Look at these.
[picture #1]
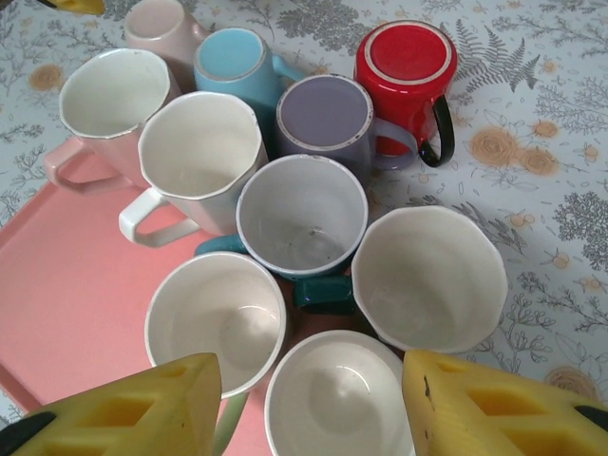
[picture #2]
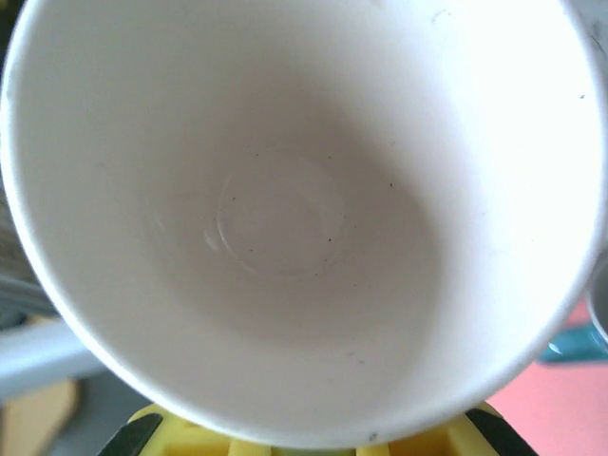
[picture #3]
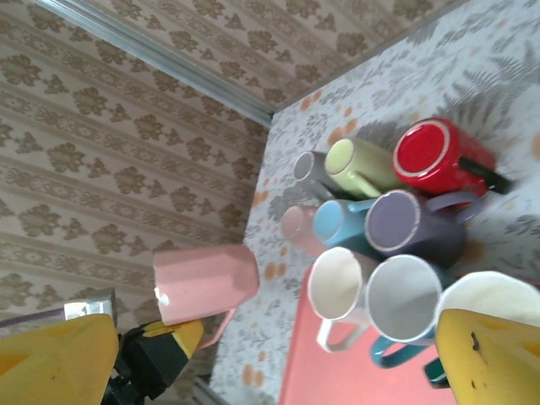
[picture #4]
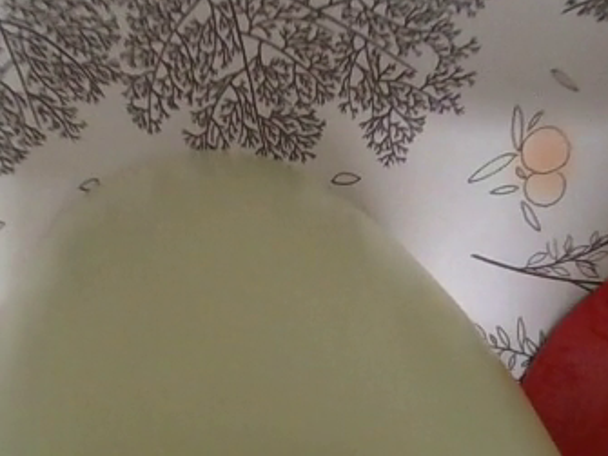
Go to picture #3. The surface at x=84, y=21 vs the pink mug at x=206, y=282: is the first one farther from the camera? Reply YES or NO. YES.
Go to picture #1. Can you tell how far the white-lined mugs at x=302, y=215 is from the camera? Relative to the camera, the white-lined mugs at x=302, y=215 sit at a depth of 11.8 in.
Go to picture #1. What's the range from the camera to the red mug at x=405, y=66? The scene depth at the red mug at x=405, y=66 is 11.6 in.
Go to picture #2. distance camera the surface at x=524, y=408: Measured from the camera, the surface at x=524, y=408 is 11.4 in away.
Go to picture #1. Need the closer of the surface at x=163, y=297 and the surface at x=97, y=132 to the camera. Looking at the surface at x=163, y=297 and the surface at x=97, y=132, what sits nearer the lens is the surface at x=163, y=297.
